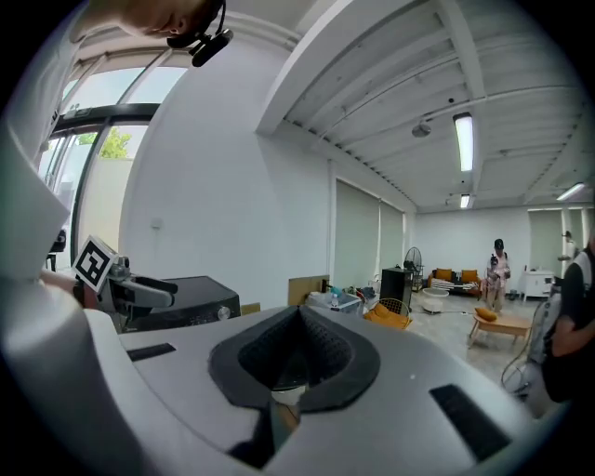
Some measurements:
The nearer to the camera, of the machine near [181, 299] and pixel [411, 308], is the machine near [181, 299].
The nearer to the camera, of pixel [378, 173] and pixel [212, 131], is pixel [212, 131].
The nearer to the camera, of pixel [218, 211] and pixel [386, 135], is pixel [218, 211].
